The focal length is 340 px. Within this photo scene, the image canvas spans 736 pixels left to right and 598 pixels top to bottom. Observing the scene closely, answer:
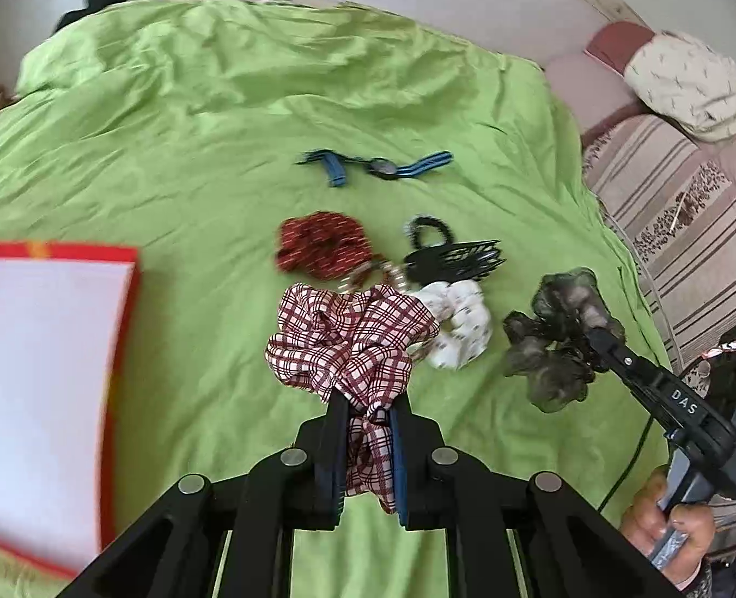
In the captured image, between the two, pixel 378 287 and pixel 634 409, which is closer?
pixel 378 287

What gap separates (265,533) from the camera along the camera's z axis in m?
0.049

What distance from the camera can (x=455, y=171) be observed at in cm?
47.2

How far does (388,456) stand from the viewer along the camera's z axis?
9.4 cm

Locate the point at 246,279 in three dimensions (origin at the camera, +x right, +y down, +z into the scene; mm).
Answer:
(-106, -17, 280)

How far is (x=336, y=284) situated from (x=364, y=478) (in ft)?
0.741

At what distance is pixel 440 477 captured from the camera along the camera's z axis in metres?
0.069

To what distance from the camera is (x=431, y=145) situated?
485 millimetres

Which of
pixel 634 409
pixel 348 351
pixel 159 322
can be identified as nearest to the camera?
pixel 348 351

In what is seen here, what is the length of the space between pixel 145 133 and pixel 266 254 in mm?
298

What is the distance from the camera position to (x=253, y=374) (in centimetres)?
23.8

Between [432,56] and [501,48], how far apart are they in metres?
0.383

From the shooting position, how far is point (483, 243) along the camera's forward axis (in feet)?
1.112

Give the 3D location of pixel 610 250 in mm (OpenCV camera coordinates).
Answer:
(441, -91, 489)

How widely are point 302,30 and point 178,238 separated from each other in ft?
1.207

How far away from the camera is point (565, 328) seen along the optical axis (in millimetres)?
212

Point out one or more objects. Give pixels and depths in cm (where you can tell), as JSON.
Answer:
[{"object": "striped bed cover", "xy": [699, 245]}, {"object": "red-and-white plaid scrunchie", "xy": [350, 343], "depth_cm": 11.7}, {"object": "black hair tie", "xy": [429, 229]}, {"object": "green bedspread", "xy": [198, 158], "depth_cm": 34.6}, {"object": "red patterned scrunchie", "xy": [323, 243], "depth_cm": 29.7}, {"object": "white printed scrunchie", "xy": [458, 322], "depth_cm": 29.8}]

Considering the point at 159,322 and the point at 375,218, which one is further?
the point at 375,218
